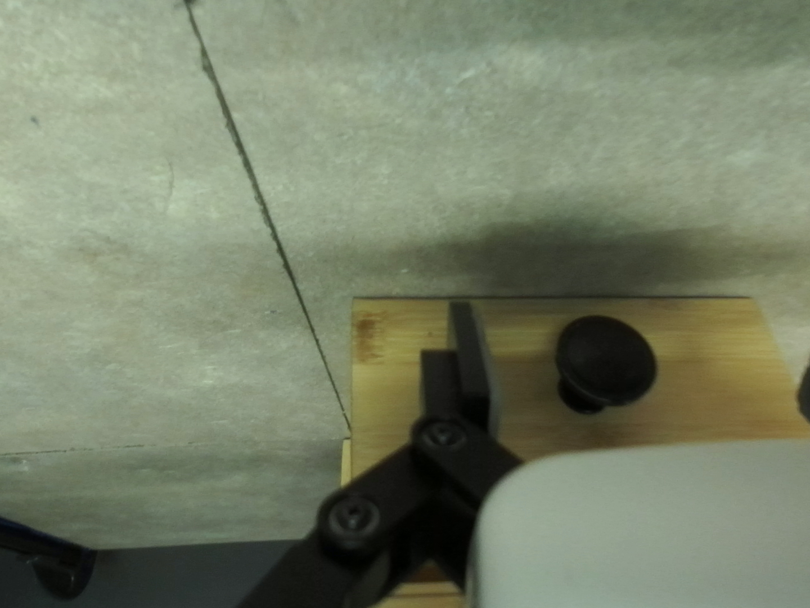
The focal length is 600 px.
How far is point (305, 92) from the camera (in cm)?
14.2
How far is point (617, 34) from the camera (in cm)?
13.3
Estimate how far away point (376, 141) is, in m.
0.157
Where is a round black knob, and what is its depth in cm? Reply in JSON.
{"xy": [604, 357], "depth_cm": 18.3}
